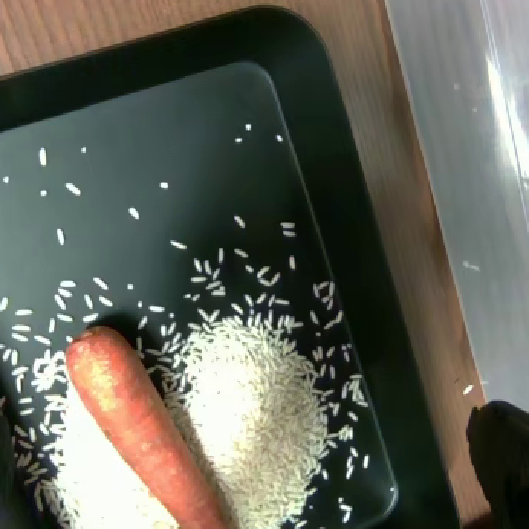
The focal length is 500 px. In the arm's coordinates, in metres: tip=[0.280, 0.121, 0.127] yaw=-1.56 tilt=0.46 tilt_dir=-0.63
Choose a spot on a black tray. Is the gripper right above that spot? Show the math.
Black tray: pixel (136, 110)
Where the gripper would land: (151, 302)
Offset right in the picture ≈ -0.006 m
Offset up in the picture ≈ 0.084 m
Picture right, in the arm's axes = (cos(yaw), sin(yaw)) = (cos(-1.56), sin(-1.56)) = (0.011, -1.000)
Picture up, in the arm's axes = (-sin(yaw), cos(yaw)) = (1.000, 0.011)
Move = offset right · picture right + offset up · picture up = -0.006 · (0.011, -1.000) + 0.084 · (1.000, 0.011) = (0.084, 0.007) m
New position = tip + move = (0.280, 0.121) + (0.084, 0.007) = (0.364, 0.128) m
Length of the move = √(0.084² + 0.007²) = 0.084 m
Lined up (within 0.02 m)? 0.084 ≥ 0.02, so no
